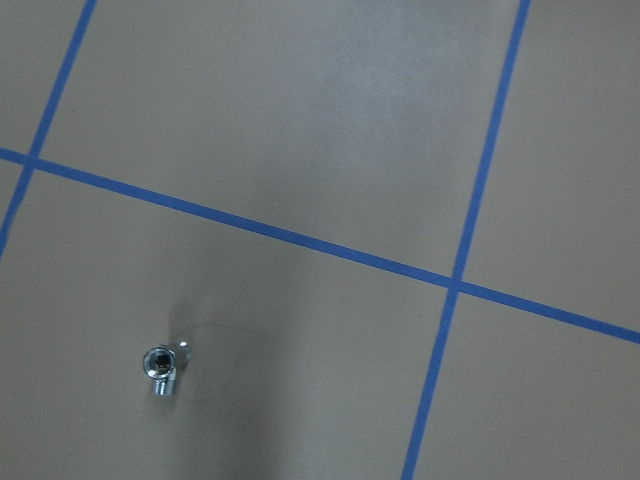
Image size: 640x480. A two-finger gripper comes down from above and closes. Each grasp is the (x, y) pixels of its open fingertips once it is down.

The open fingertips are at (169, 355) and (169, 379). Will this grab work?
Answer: No

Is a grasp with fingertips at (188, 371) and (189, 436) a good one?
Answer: No

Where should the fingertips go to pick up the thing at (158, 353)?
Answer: [[142, 378], [196, 354]]

